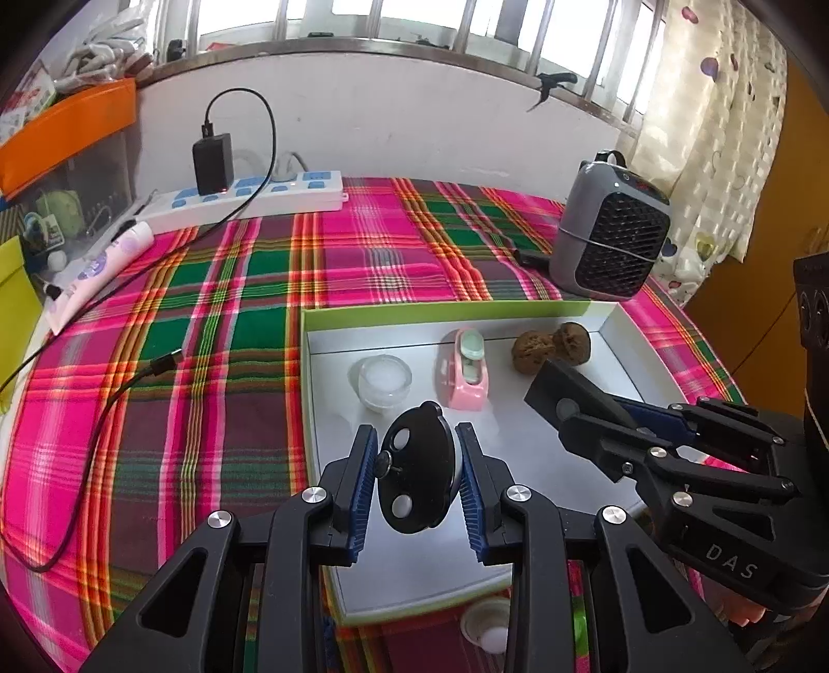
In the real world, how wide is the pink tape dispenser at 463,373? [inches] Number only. 0.8
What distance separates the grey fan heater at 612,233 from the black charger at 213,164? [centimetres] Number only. 39.9
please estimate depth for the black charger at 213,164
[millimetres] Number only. 249
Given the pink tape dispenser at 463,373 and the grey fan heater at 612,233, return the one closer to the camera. pink tape dispenser
